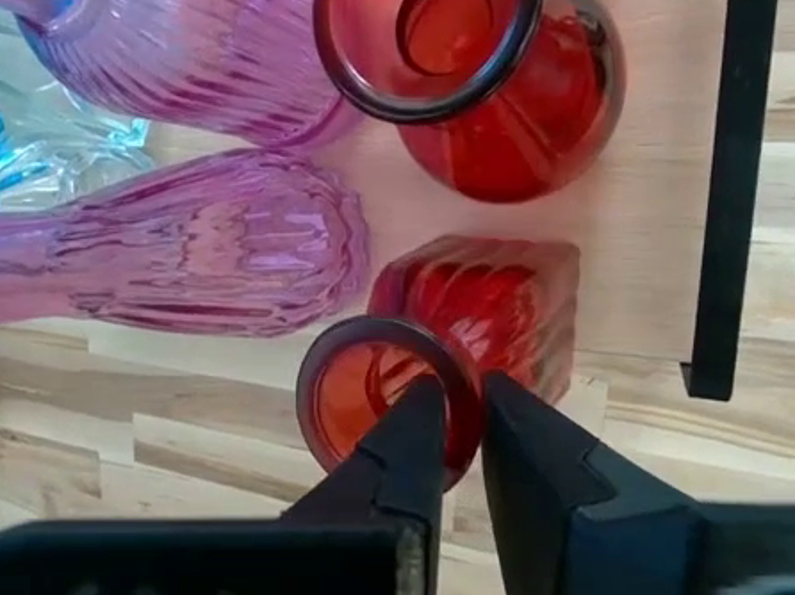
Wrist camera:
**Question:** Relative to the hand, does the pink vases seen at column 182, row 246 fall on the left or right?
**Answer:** I'm going with left.

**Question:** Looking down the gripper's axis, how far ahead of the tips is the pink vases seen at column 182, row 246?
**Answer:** Around 63 mm to go.

